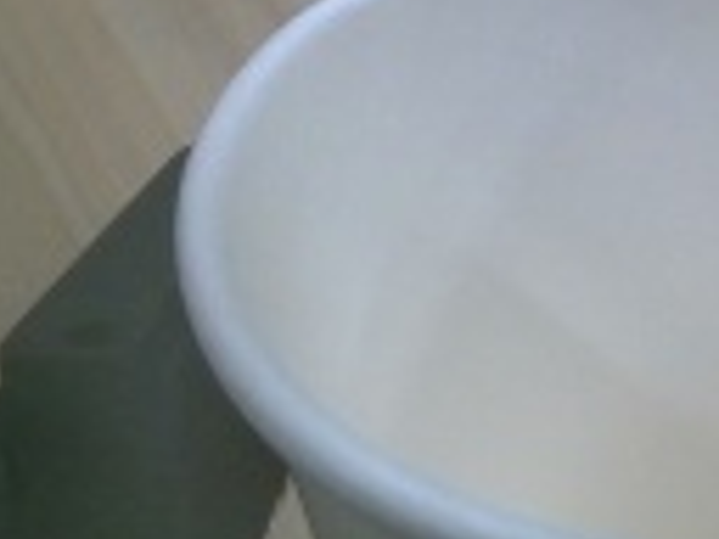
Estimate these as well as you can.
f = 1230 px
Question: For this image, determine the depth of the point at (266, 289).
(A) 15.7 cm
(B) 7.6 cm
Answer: B

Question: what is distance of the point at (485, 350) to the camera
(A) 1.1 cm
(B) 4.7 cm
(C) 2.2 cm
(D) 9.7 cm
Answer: D

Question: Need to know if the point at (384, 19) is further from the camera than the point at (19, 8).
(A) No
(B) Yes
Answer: A

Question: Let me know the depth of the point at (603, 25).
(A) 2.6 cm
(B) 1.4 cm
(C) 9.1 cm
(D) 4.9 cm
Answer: C

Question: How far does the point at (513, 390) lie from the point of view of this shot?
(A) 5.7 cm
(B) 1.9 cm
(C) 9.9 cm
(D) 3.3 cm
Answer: C

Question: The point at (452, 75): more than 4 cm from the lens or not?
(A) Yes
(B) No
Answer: A

